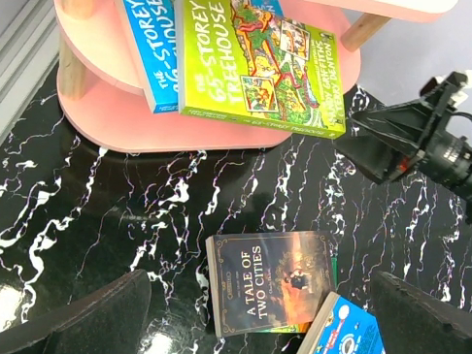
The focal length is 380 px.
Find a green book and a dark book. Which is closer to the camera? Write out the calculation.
Green book: at (257, 67), depth ≈ 40.5 cm
Dark book: at (272, 279), depth ≈ 58.3 cm
Comparison: 40.5 < 58.3
Answer: green book
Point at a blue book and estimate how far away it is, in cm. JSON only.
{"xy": [341, 353], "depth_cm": 60.6}
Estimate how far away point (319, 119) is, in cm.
43.4
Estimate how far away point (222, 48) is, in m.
0.39
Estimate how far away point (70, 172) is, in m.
0.52
